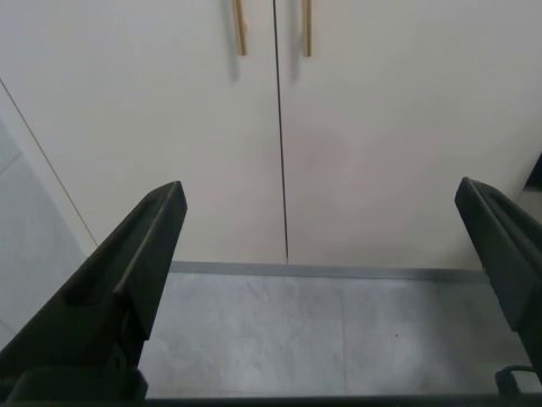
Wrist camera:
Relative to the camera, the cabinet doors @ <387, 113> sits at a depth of 51.3 cm.
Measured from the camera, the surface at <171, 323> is 79.5 cm away.
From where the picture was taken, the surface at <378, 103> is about 50.4 cm away.
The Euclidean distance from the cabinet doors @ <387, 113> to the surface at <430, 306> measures 48.1 cm.
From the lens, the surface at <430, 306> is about 77.7 cm away.
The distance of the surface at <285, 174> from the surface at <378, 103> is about 18.7 cm.
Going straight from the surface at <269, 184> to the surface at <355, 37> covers 26.8 cm.
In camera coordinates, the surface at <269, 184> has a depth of 62.1 cm.
